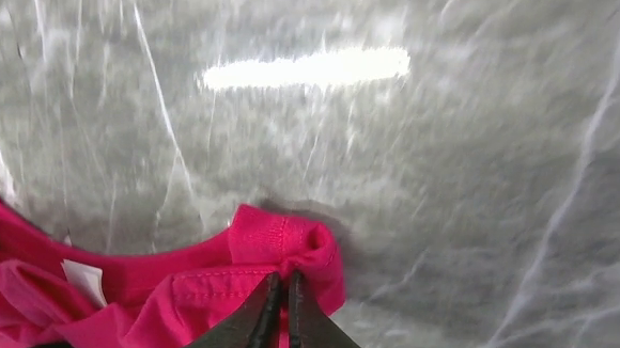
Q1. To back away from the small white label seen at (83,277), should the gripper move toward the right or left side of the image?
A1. right

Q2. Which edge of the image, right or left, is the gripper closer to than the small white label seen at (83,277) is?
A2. right

